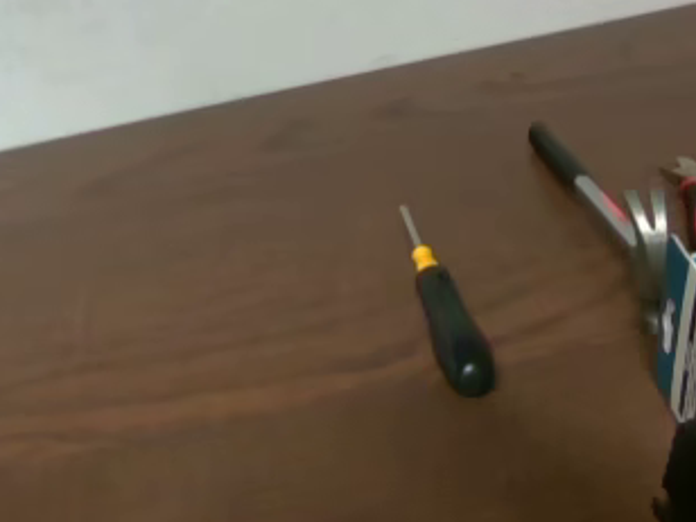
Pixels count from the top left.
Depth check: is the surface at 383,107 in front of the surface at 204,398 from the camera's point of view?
No
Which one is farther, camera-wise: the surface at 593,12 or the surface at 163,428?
The surface at 593,12
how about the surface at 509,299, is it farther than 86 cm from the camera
No
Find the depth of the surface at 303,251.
Roughly 42.2 cm
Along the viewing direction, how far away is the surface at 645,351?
Roughly 32.6 cm
